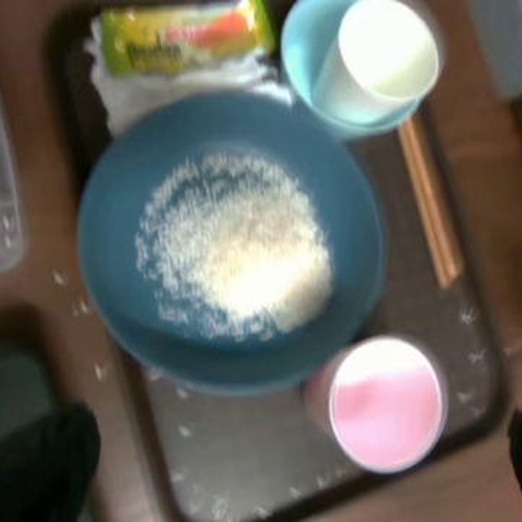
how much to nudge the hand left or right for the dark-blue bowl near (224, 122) I'd say 5.7 centimeters left.
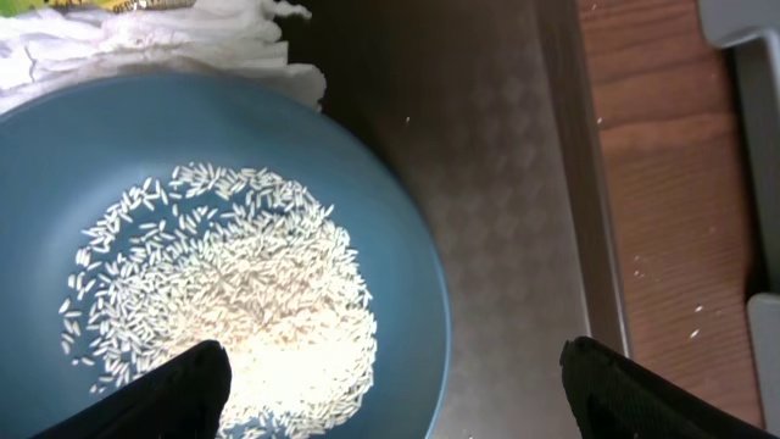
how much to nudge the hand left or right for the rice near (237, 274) I'd say 7.4 centimeters left.
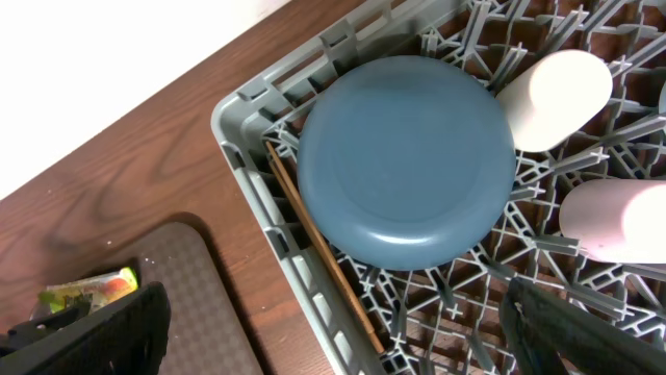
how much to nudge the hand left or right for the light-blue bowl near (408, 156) I'd say 6.2 centimeters right.
